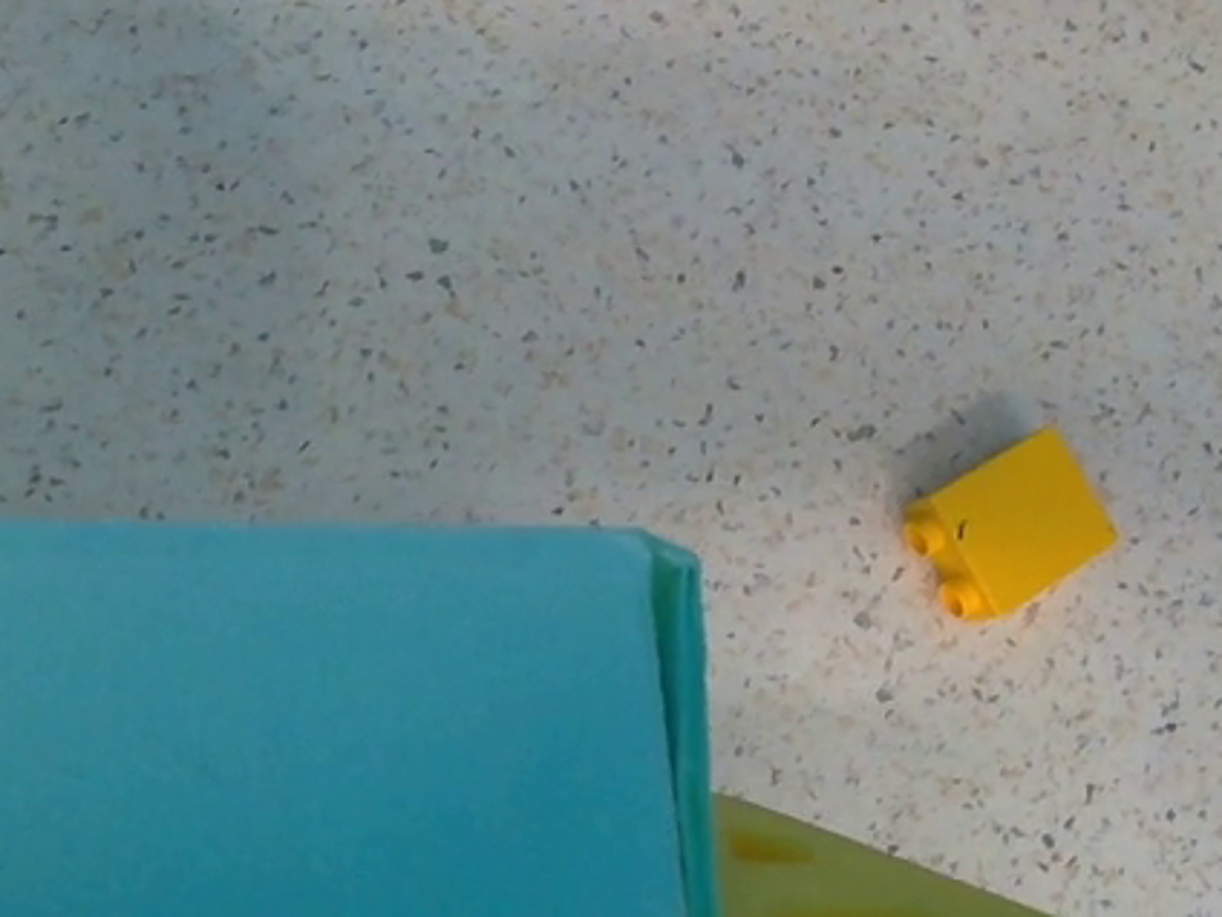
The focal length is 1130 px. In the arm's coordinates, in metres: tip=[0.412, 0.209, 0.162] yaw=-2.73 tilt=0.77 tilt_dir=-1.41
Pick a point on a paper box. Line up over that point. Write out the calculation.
Paper box: at (162, 823)
Going straight down, the gripper lands at: (472, 792)
Offset right in the image ≈ -0.032 m
Offset up in the image ≈ 0.004 m
Image right, in the arm's axes = (cos(yaw), sin(yaw)) = (cos(-2.73), sin(-2.73)) = (-0.916, -0.400)
Image up, in the arm's axes = (-sin(yaw), cos(yaw)) = (0.400, -0.916)
Move = offset right × image right + offset up × image up = -0.032 × (-0.916, -0.400) + 0.004 × (0.400, -0.916) = (0.031, 0.009) m
Goal = tip + move = (0.412, 0.209) + (0.031, 0.009) = (0.443, 0.218) m
Length of the move = √(0.031² + 0.009²) = 0.032 m
Already lined up (within 0.02 m)? 0.032 ≥ 0.02, so no
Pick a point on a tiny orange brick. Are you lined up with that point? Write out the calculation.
Tiny orange brick: at (1015, 526)
Going straight down, the gripper lands at: (472, 792)
Offset right in the image ≈ 0.120 m
Offset up in the image ≈ 0.057 m
Image right, in the arm's axes = (cos(yaw), sin(yaw)) = (cos(-2.73), sin(-2.73)) = (-0.916, -0.400)
Image up, in the arm's axes = (-sin(yaw), cos(yaw)) = (0.400, -0.916)
Move = offset right × image right + offset up × image up = 0.120 × (-0.916, -0.400) + 0.057 × (0.400, -0.916) = (-0.087, -0.100) m
Goal = tip + move = (0.412, 0.209) + (-0.087, -0.100) = (0.325, 0.109) m
Length of the move = √((-0.087)² + (-0.100)²) = 0.133 m
Lined up (within 0.02 m)? 0.133 ≥ 0.02, so no
